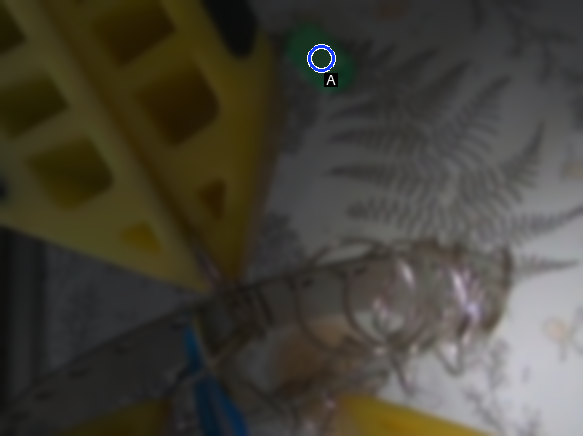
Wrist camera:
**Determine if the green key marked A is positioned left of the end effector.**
No

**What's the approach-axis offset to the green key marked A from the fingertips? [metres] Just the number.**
0.233

